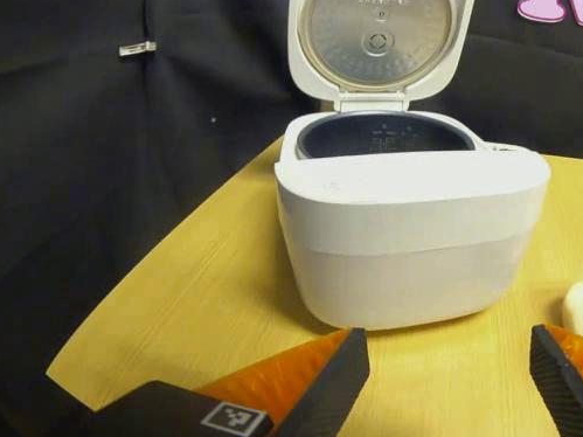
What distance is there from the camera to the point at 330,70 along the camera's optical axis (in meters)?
0.470

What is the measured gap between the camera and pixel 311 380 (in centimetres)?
12.0

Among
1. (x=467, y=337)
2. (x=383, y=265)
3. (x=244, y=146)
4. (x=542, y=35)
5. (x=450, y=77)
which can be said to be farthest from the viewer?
(x=244, y=146)

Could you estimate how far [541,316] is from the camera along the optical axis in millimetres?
332

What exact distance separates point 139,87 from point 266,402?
3.100 ft

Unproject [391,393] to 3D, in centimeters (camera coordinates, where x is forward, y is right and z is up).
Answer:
(29.7, 7.2, -18.1)

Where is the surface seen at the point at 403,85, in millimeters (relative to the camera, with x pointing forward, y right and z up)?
(477, 150, 212)

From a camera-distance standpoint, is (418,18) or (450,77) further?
(450,77)

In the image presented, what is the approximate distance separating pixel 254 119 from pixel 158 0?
455 millimetres

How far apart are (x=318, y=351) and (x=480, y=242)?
19.9 centimetres

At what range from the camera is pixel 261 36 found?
821mm

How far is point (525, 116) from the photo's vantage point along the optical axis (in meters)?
0.701

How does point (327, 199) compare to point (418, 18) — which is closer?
point (327, 199)

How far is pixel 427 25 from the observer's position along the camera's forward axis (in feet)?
1.334

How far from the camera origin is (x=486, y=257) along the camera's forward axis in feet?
0.937

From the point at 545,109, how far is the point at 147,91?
0.998m

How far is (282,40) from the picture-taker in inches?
31.86

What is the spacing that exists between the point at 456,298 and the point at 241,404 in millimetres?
272

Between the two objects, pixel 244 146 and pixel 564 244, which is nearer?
pixel 564 244

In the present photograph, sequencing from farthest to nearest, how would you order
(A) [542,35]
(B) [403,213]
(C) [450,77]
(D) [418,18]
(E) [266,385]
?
(A) [542,35]
(C) [450,77]
(D) [418,18]
(B) [403,213]
(E) [266,385]

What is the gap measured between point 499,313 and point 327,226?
23.9cm

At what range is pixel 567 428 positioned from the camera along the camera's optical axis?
0.252 ft

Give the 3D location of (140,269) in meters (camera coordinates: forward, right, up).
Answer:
(0.471, -0.208, -0.080)
